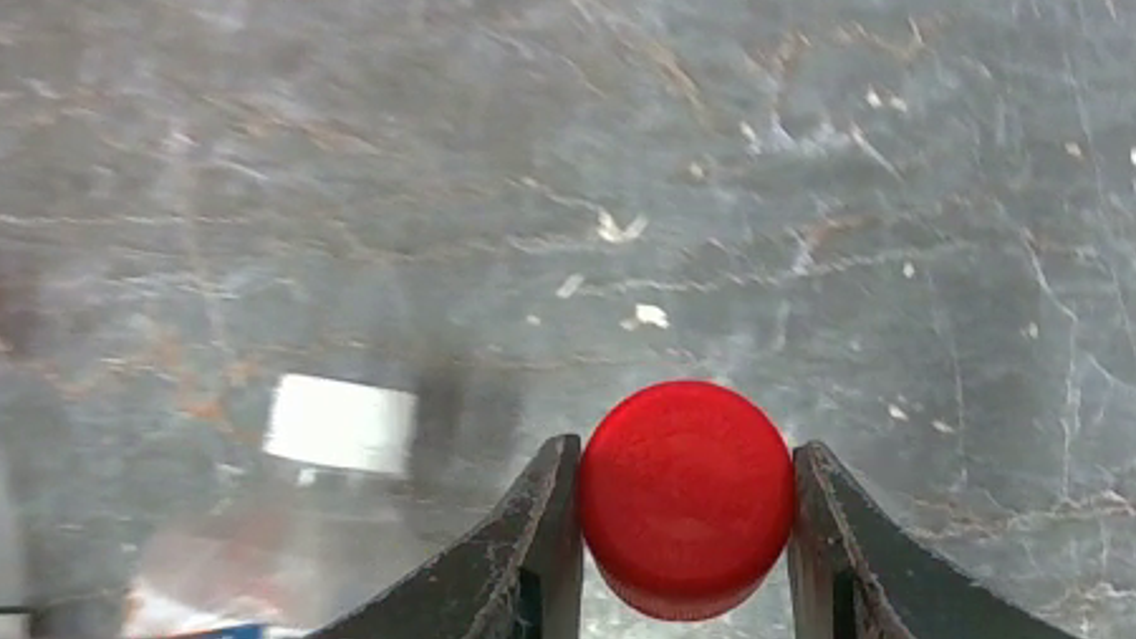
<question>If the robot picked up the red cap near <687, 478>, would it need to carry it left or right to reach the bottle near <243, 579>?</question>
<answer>left</answer>
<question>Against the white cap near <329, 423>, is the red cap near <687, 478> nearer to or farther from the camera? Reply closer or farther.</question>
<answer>closer</answer>
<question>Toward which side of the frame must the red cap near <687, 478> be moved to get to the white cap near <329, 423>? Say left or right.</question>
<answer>left</answer>
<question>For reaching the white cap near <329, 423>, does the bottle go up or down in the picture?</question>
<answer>up</answer>
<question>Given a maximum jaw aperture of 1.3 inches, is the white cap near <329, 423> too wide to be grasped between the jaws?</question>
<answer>no</answer>
